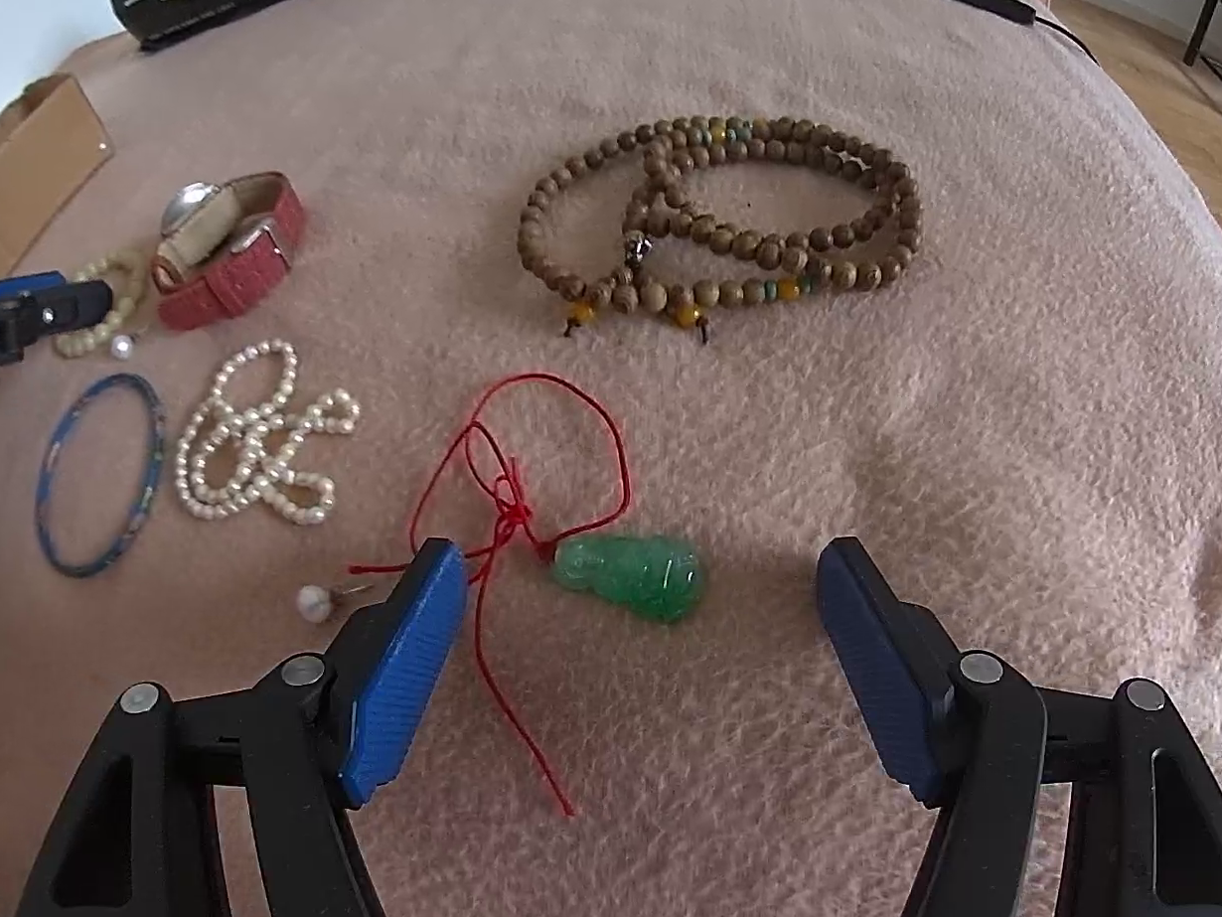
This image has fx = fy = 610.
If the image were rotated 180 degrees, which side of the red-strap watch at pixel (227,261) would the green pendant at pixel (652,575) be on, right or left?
left
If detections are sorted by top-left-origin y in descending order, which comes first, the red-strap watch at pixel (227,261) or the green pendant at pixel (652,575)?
the green pendant
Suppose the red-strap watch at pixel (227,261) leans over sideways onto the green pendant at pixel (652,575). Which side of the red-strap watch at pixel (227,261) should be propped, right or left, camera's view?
right
